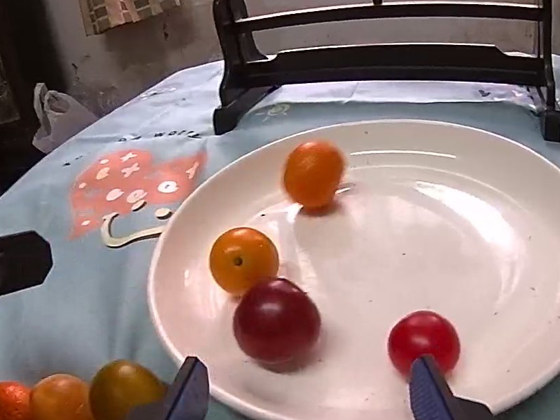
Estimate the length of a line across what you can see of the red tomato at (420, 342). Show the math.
Physical size ≈ 3.0 cm
Opposite edges: (387, 344), (459, 341)
Size in the image = √((459 − 387)² + (344 − 341)²) = 72 px
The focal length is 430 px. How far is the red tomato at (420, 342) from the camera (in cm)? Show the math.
Distance from the camera = focal length × physical size / size in the image = 430 × 3.0 / 72 = 17.9 cm
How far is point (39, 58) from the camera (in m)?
1.213
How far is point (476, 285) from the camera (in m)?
0.216
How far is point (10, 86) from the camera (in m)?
1.195
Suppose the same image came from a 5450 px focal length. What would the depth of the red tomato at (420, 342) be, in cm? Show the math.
Distance from the camera = focal length × physical size / size in the image = 5450 × 3.0 / 72 = 227.1 cm
